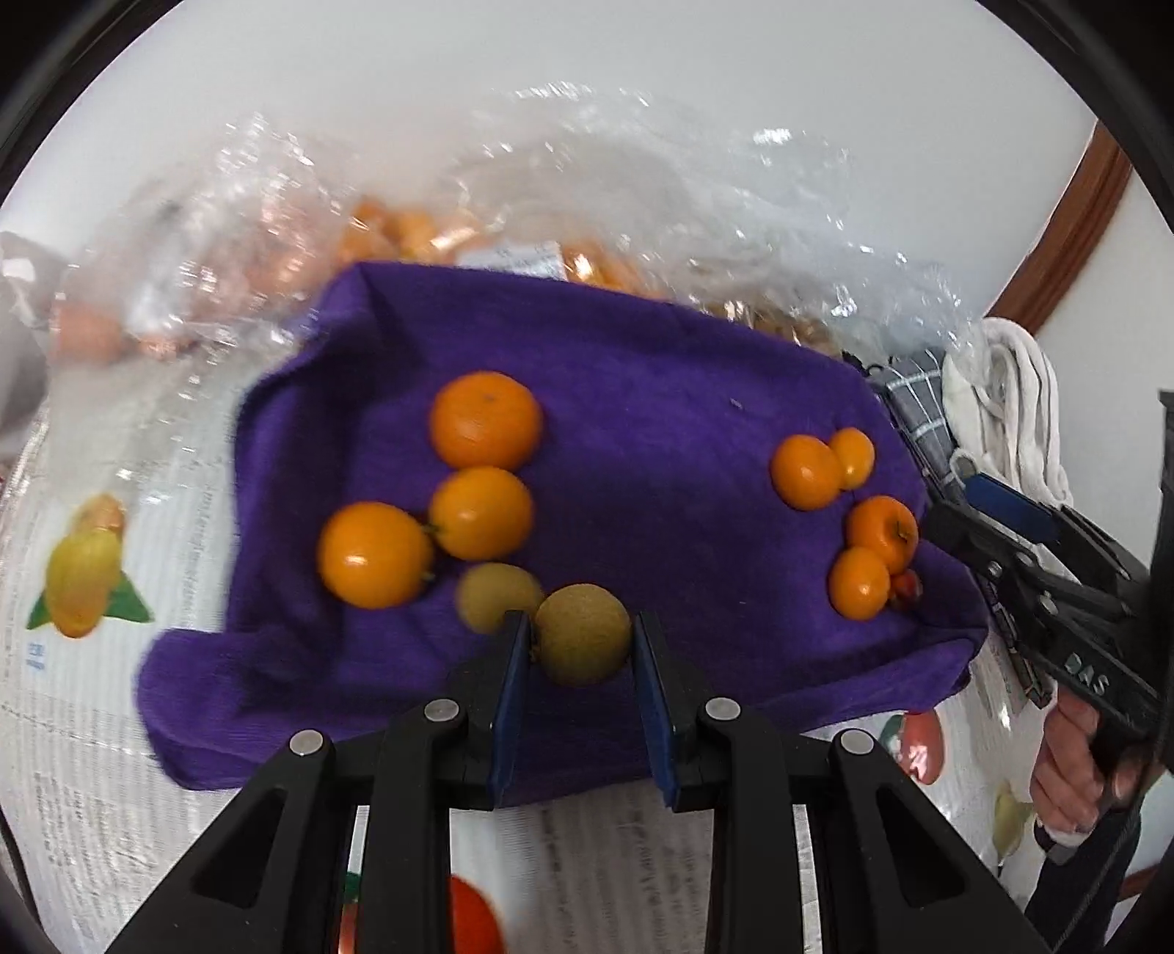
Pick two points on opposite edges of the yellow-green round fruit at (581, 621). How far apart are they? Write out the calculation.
Physical span ≈ 2.7 cm
Opposite edges: (577, 584), (589, 683)
Span in the image = √((589 − 577)² + (683 − 584)²) = 100 px
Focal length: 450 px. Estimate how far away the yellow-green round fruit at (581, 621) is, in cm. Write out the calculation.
Depth = focal length × physical span ÷ span in the image = 450 × 2.7 ÷ 100 = 12.2 cm
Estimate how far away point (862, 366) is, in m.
0.335
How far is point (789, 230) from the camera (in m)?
0.241
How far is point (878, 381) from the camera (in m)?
0.294
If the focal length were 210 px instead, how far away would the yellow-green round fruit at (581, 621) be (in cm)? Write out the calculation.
Depth = focal length × physical span ÷ span in the image = 210 × 2.7 ÷ 100 = 5.7 cm
